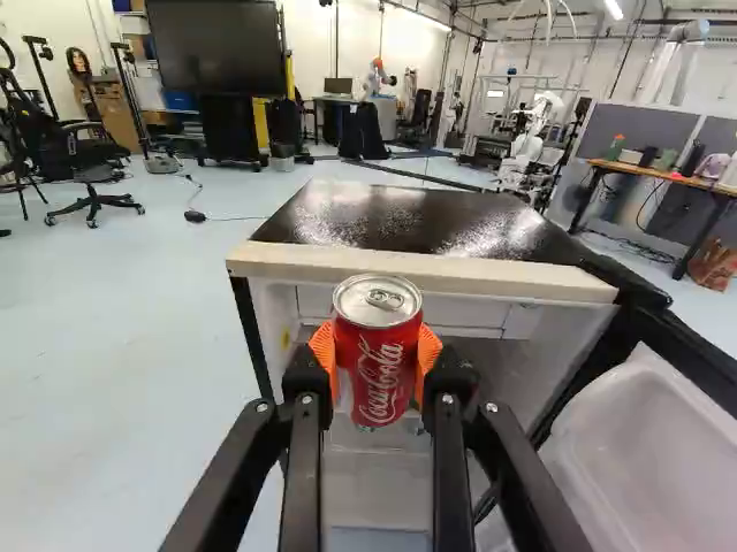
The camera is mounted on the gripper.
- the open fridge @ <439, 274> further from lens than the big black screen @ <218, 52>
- No
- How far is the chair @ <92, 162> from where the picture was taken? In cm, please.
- About 185 centimeters
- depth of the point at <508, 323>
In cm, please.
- About 45 centimeters
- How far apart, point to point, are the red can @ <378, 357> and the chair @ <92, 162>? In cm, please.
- About 278 centimeters
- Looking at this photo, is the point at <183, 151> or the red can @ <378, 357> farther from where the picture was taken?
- The point at <183, 151>
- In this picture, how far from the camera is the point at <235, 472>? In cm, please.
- About 9 centimeters
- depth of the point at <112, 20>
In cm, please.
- About 333 centimeters
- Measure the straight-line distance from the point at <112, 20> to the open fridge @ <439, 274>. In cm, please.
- About 582 centimeters
